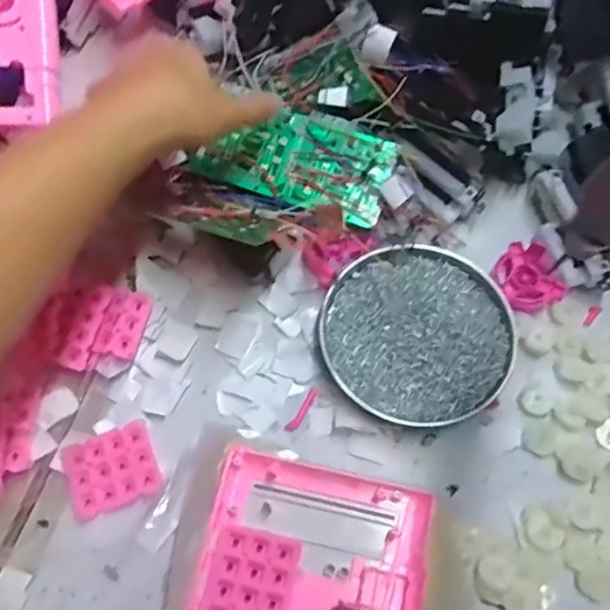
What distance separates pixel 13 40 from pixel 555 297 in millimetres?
460

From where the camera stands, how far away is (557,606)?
0.391 m

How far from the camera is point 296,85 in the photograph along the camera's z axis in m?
0.501

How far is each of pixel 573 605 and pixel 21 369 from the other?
0.381 metres

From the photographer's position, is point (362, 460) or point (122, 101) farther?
point (362, 460)

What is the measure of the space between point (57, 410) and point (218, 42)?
33.0 centimetres

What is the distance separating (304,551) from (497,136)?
32.5cm

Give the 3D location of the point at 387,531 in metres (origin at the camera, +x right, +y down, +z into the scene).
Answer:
(0.050, 0.138, 0.381)

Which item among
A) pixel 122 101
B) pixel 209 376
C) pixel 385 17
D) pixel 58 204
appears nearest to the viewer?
pixel 58 204

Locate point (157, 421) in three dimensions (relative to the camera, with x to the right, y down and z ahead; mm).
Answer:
(-105, 82, 441)

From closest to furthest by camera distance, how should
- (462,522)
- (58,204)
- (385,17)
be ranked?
(58,204) → (462,522) → (385,17)

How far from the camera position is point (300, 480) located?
1.306 feet

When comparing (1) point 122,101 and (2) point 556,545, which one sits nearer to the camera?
(1) point 122,101

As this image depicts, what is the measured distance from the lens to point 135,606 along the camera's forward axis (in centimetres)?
39.3

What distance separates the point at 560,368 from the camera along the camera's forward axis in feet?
1.524

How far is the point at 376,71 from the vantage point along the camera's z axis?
49.1 cm

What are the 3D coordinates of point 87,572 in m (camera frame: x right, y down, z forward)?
(-0.141, 0.174, 0.400)

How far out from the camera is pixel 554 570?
15.76 inches

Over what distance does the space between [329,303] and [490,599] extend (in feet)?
0.727

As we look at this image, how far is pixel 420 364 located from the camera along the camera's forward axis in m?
0.445

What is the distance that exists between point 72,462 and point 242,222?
20.0 cm

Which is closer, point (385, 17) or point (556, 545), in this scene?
point (556, 545)

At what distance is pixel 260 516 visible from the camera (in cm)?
38.9
